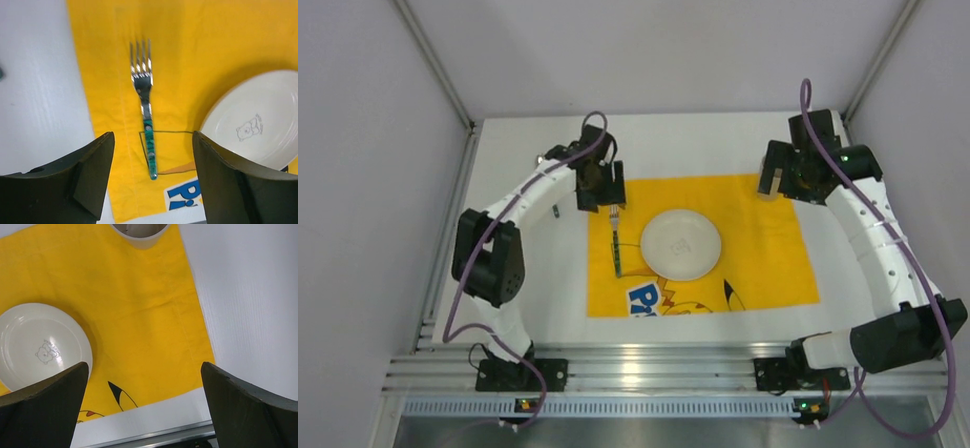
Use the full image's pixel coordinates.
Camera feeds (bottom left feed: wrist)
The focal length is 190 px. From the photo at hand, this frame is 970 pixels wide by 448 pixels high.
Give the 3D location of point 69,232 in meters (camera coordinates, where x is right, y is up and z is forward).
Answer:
(-0.139, 0.181, 0.332)

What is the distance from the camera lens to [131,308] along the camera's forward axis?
359 millimetres

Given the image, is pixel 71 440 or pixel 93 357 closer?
pixel 71 440

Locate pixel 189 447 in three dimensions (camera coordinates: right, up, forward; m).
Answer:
(0.089, -0.245, 0.412)

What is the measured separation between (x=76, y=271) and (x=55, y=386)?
0.300 meters

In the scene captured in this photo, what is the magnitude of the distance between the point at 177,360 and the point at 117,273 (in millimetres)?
200

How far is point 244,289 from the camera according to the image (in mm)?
351

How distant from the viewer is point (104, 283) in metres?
0.350

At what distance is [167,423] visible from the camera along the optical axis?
41.6 centimetres

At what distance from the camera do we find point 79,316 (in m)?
0.363

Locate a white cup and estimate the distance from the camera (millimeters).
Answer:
(139,230), 332 millimeters

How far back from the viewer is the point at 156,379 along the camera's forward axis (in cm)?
39.0

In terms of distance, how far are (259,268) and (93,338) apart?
33.5 cm

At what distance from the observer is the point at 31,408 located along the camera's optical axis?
0.075 metres

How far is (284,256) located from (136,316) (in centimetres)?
28.7

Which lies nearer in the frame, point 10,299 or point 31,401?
point 31,401

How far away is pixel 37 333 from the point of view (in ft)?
1.206

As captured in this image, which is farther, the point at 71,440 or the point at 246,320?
the point at 246,320
